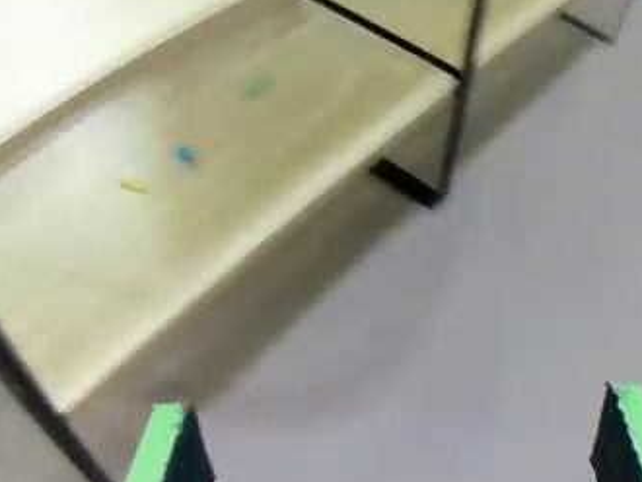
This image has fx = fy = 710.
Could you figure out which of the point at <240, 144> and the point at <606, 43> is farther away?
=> point at <606, 43>
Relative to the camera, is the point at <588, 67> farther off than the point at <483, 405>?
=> Yes.
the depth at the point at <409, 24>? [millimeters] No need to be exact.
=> 601
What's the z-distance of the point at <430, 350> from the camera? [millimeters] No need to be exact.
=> 587
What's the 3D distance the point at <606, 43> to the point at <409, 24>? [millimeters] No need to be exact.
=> 410
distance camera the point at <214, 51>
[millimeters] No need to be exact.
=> 573
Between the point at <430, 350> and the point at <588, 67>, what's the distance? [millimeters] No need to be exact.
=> 468
